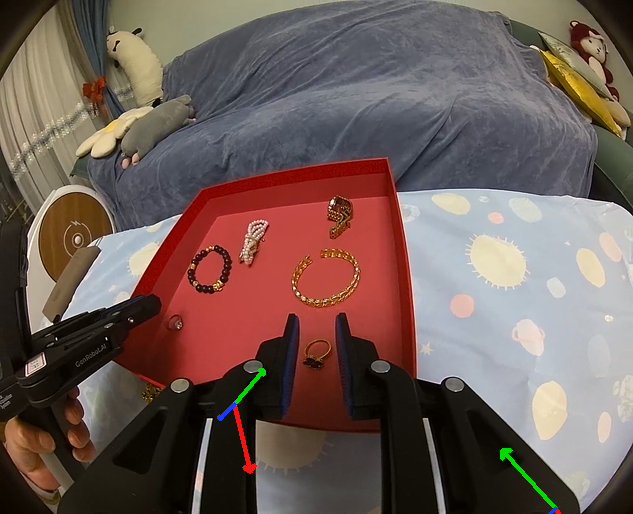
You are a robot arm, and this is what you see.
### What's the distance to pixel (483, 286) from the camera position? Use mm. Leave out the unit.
167

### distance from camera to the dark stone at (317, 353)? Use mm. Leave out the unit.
164

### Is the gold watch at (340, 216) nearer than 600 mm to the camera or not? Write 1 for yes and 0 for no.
1

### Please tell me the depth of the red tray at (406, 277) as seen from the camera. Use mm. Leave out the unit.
137

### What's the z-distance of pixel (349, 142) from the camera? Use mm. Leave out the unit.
610

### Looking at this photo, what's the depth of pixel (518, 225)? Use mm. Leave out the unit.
197

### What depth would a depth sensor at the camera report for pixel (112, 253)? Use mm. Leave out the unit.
345

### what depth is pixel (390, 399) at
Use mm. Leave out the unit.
61

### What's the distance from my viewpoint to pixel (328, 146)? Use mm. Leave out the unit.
630

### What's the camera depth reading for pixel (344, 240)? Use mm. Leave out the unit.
233

